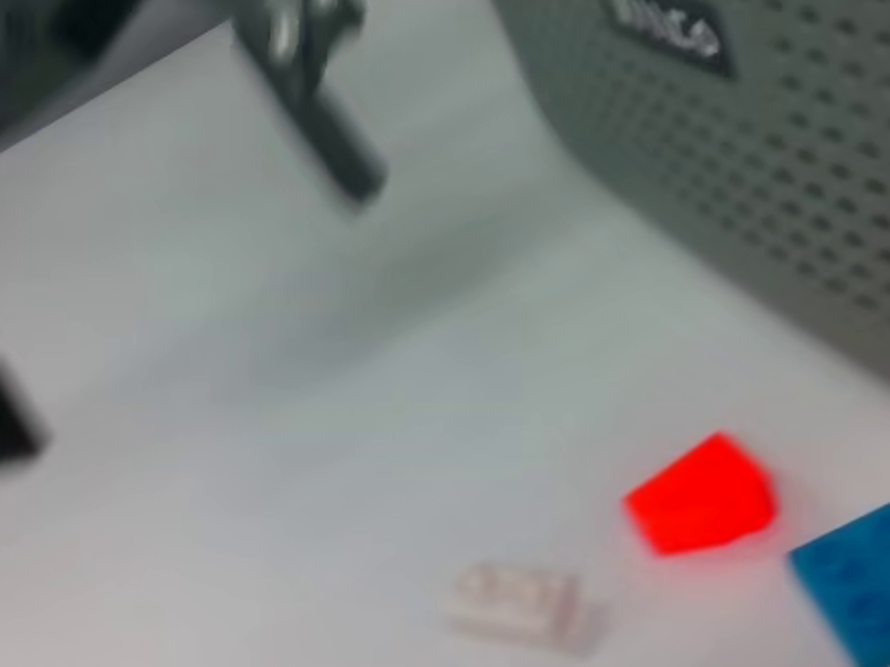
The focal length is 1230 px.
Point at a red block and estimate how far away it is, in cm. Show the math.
Pixel: (702, 495)
Opposite edges: (648, 544), (760, 466)
Span in the image = √((760 − 648)² + (544 − 466)²) = 136 px
Physical span ≈ 3.4 cm
Depth = focal length × physical span / span in the image = 1230 × 3.4 / 136 = 30.8 cm
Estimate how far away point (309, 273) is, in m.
0.464
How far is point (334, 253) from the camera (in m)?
0.468
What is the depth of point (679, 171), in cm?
34.3
